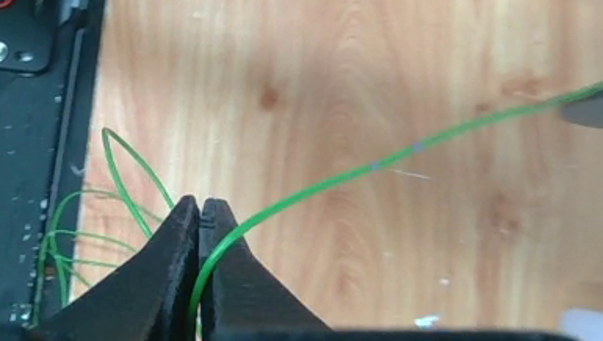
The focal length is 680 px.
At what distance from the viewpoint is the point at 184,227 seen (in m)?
0.123

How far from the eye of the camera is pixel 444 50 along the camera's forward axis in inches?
18.16

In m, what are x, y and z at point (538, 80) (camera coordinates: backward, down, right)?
(-0.466, -0.061, 0.157)

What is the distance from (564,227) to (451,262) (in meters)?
0.078

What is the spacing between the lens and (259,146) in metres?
0.443

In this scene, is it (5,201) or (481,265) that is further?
(481,265)

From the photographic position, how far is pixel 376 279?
17.43 inches

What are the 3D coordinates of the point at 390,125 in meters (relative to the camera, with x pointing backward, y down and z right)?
(-0.453, -0.030, 0.058)

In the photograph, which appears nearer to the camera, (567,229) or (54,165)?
(54,165)

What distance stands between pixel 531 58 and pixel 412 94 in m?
0.085

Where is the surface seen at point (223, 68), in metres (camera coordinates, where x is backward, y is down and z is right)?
(-0.445, -0.069, -0.053)

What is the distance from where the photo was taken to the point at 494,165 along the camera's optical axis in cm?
45.7

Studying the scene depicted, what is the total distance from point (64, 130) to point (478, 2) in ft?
0.959

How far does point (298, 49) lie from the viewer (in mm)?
451

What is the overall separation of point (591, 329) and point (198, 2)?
0.331m

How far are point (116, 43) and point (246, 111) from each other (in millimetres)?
99

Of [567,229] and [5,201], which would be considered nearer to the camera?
[5,201]

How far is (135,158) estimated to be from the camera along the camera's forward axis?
0.433 m

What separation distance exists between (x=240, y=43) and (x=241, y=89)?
32mm

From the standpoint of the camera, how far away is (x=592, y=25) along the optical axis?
473 millimetres

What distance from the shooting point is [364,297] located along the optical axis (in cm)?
44.1
